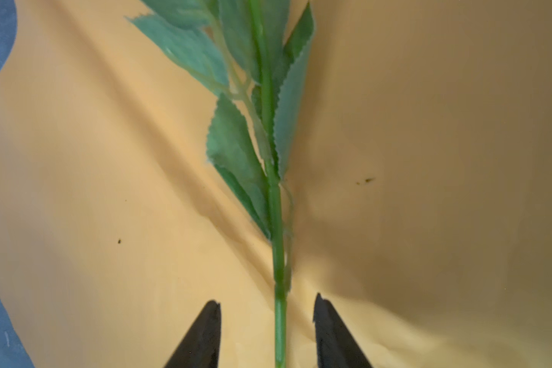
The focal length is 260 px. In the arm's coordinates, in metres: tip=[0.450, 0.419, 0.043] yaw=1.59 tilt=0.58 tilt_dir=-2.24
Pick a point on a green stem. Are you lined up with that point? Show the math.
Green stem: pixel (277, 259)
Going straight down, the gripper lands at: (284, 286)
Gap right in the picture: about -0.003 m
Gap up in the picture: about 0.012 m
Picture right, in the arm's axes = (cos(yaw), sin(yaw)) = (cos(1.59), sin(1.59)) = (-0.019, 1.000)
Picture up, in the arm's axes = (-sin(yaw), cos(yaw)) = (-1.000, -0.019)
Move = gap right * picture right + gap up * picture up = -0.003 * (-0.019, 1.000) + 0.012 * (-1.000, -0.019) = (-0.012, -0.003) m
Target = tip + move = (0.450, 0.419) + (-0.012, -0.003) = (0.438, 0.416) m
Length of the move = sqrt((-0.012)^2 + (-0.003)^2) = 0.012 m
Lined up (within 0.02 m)? 0.012 < 0.02, so yes
